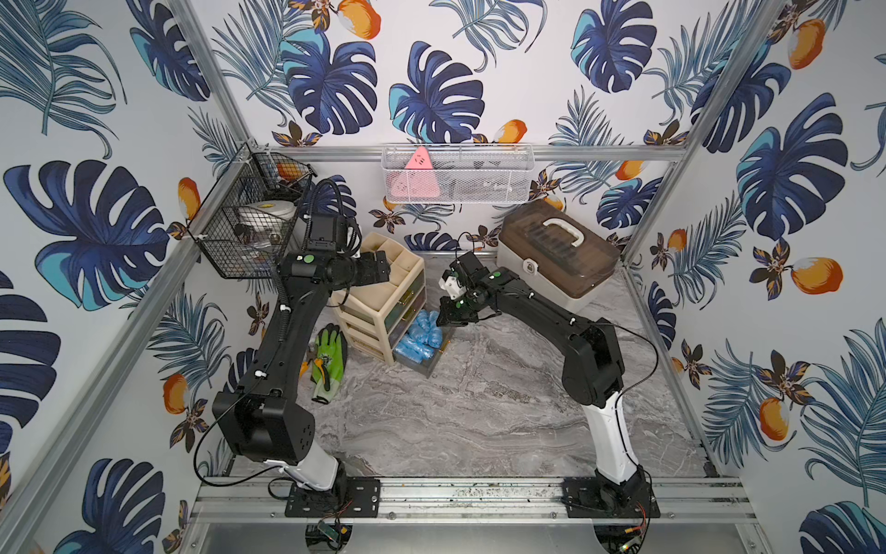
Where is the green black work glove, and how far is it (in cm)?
(331, 342), 99.0 cm
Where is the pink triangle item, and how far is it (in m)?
(418, 179), 0.958 m
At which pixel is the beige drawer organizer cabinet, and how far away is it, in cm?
(372, 315), 78.0 cm
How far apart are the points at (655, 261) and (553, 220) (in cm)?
38.2
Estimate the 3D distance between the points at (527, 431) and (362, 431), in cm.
41.2
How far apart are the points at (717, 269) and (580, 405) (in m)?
0.573
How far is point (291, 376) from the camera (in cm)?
51.8
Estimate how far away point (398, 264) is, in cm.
86.8
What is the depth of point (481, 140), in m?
0.950
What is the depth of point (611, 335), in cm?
56.5
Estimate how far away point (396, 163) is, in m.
0.948
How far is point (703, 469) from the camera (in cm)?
81.0
